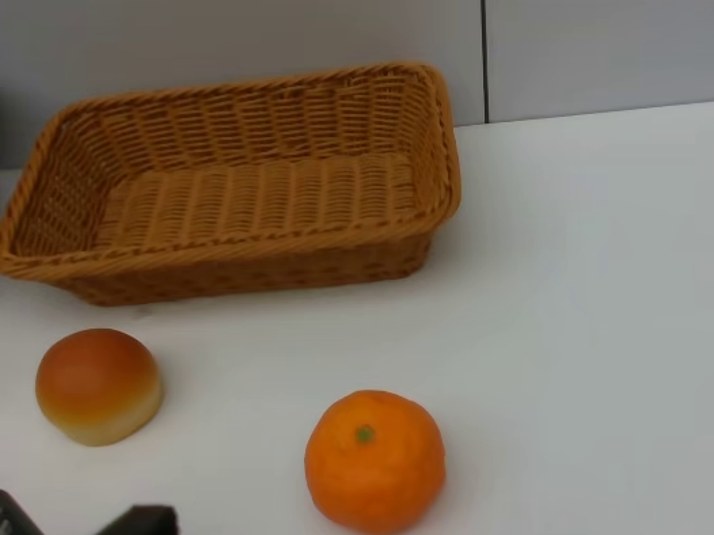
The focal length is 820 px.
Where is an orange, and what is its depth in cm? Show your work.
Position in the image: (375, 465)
Opposite edges: (310, 436), (440, 488)
Apparent size = √((440 - 310)² + (488 - 436)²) = 140 px
Actual size ≈ 7.1 cm
Depth = focal length · actual size / apparent size = 820 · 7.1 / 140 = 41.6 cm
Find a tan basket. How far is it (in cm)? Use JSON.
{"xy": [306, 179], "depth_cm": 62.4}
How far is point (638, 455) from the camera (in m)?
0.441
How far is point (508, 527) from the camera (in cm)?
41.9
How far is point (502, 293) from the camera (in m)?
0.535
